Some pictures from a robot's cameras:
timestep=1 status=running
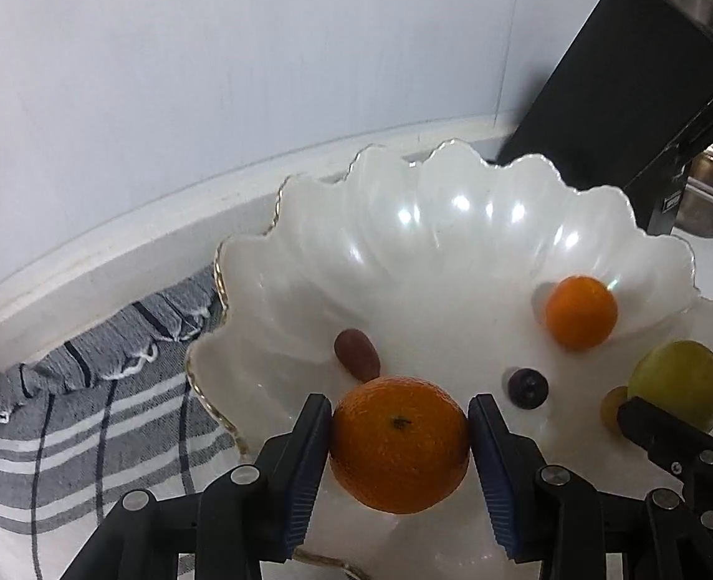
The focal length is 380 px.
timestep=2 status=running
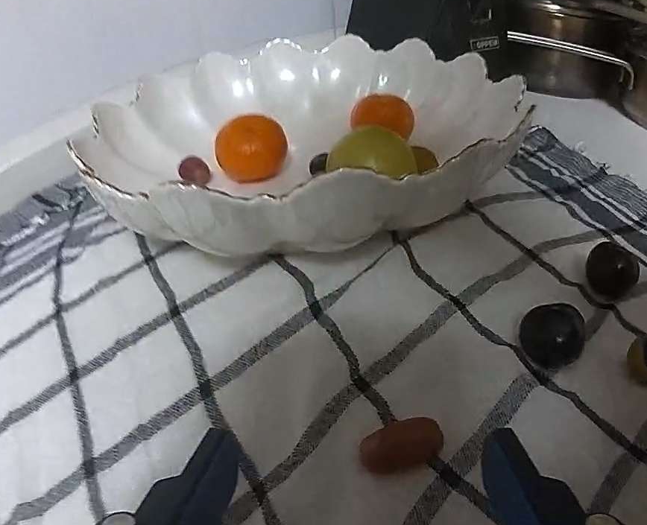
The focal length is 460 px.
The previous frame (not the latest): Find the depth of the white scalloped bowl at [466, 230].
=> 25.5 cm
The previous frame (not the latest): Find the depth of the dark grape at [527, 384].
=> 17.7 cm
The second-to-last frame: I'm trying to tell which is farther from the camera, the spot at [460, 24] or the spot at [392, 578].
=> the spot at [460, 24]
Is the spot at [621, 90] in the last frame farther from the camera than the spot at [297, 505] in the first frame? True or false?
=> true
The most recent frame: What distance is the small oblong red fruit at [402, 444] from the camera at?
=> 14.1 cm
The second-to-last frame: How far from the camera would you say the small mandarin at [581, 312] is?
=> 18.9 cm
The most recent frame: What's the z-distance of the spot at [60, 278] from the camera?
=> 25.2 cm
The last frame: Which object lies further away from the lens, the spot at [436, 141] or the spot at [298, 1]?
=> the spot at [298, 1]
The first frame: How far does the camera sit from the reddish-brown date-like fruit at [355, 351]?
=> 19.6 cm
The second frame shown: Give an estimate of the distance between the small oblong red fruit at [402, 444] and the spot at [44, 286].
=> 23.4 cm
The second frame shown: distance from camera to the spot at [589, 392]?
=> 15.7 cm
